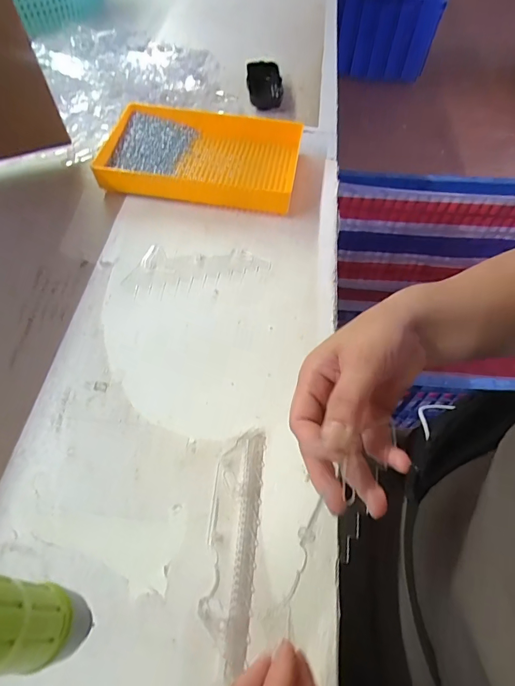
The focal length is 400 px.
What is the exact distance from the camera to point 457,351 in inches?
12.82

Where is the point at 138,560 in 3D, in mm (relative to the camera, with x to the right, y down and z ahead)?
(-88, 162, 299)

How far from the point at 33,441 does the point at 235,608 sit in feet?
0.694

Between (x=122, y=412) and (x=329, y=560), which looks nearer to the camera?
(x=329, y=560)

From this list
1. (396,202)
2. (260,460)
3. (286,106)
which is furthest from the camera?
(396,202)

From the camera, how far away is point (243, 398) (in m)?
0.371

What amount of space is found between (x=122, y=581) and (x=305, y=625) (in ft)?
0.441

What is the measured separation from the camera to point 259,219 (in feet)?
1.595

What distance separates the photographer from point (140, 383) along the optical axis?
375 mm

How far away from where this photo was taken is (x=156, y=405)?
36.4 centimetres

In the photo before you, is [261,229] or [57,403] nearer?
[57,403]

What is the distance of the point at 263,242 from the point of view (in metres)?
0.468

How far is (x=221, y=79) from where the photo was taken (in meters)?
0.664

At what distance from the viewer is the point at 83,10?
69.6 centimetres

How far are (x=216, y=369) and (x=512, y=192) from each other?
1041mm

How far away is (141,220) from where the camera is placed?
0.483 metres

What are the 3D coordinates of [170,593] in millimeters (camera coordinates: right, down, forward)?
(-62, 180, 288)

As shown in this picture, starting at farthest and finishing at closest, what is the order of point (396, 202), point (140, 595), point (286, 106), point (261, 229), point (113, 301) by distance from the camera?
point (396, 202)
point (286, 106)
point (261, 229)
point (113, 301)
point (140, 595)

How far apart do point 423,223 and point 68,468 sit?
1116 mm

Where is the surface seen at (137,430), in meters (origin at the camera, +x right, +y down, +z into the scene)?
(-0.104, 0.076, 0.350)

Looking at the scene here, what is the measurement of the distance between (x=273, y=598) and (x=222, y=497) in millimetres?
79

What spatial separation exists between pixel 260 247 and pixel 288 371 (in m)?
0.162

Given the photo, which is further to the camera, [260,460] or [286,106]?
[286,106]
